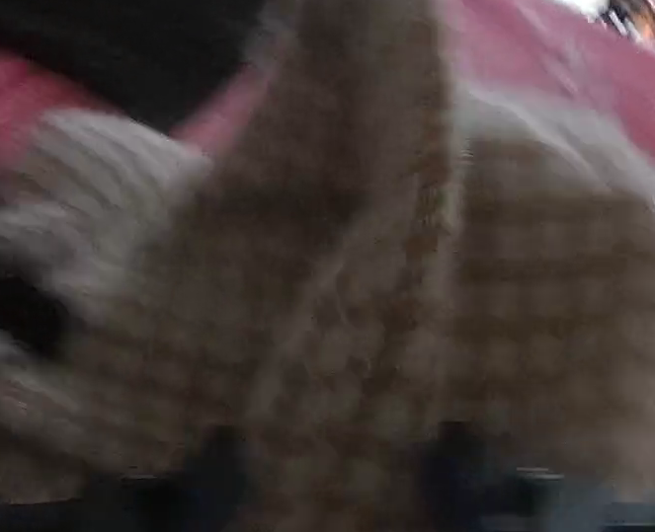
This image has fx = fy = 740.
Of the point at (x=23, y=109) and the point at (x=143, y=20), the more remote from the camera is the point at (x=143, y=20).
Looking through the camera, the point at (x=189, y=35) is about three hundred ninety millimetres away.
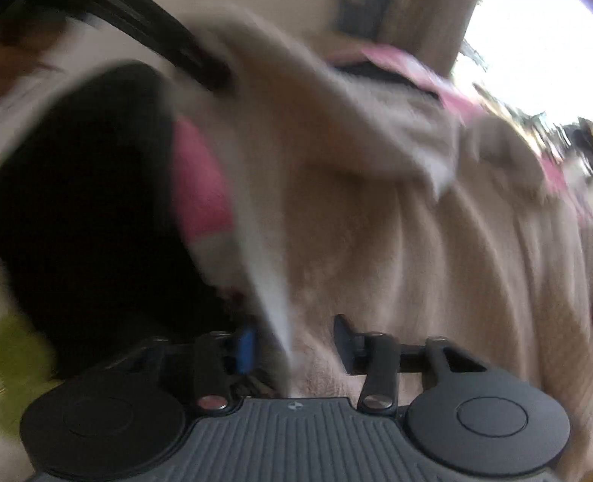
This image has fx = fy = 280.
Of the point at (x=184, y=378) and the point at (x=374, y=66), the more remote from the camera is the point at (x=374, y=66).
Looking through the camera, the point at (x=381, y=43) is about one thousand two hundred sixty-five millimetres away.
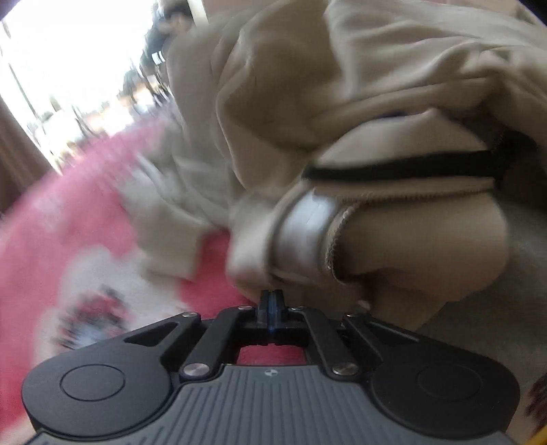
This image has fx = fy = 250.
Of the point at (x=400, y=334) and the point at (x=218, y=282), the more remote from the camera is the point at (x=218, y=282).
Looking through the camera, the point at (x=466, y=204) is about eighty-five millimetres away.
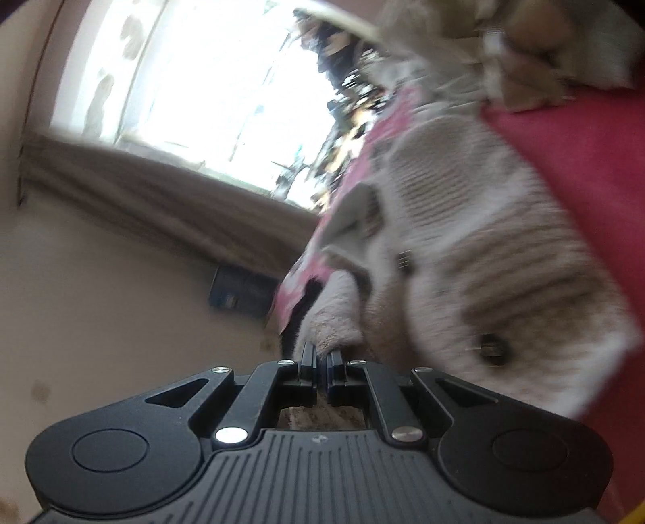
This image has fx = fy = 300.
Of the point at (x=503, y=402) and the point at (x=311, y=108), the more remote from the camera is the point at (x=311, y=108).
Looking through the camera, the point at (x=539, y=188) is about one hundred ninety-seven millimetres away.
